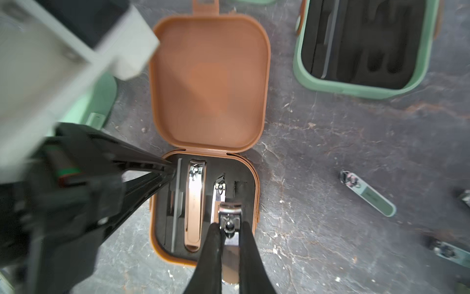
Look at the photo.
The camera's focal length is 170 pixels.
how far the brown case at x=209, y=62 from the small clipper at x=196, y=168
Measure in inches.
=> 3.8 in
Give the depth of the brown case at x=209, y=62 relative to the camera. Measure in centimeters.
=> 15.3 cm
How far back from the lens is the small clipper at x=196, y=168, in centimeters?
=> 17.3 cm
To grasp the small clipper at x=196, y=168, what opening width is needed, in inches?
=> 0.8 in
